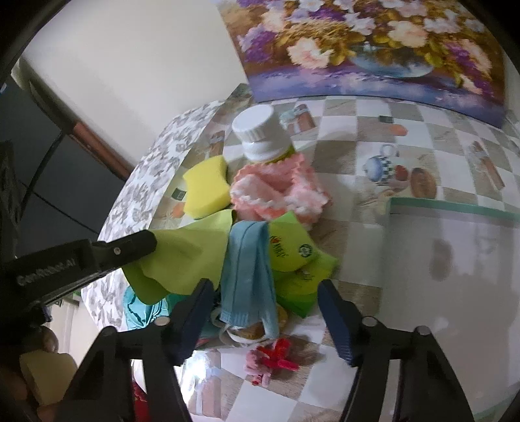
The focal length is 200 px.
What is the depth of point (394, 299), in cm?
15.0
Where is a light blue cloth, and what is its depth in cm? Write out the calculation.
Pixel: (247, 276)
Edge pixels: (220, 283), (273, 278)
Apparent span = √((273 − 220)² + (283 − 278)²) = 53 px
True span ≈ 3.7 cm
Depth = focal length × true span ÷ apparent span = 200 × 3.7 ÷ 53 = 14.0 cm
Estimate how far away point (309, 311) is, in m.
0.17
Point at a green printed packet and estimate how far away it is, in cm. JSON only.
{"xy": [292, 250], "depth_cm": 16.4}
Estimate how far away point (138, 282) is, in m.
0.12
